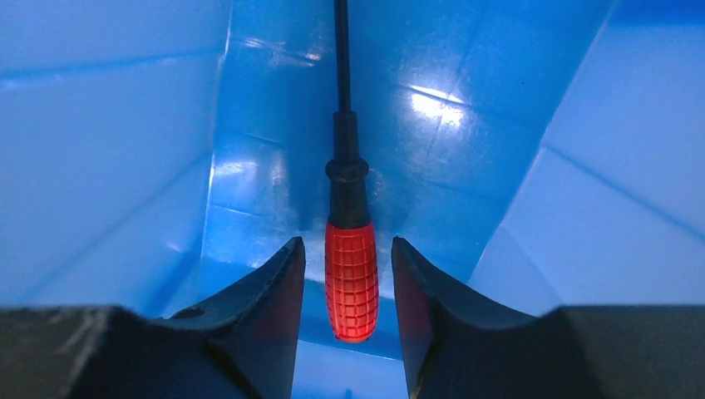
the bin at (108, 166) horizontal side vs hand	Left
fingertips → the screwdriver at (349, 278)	15 millimeters
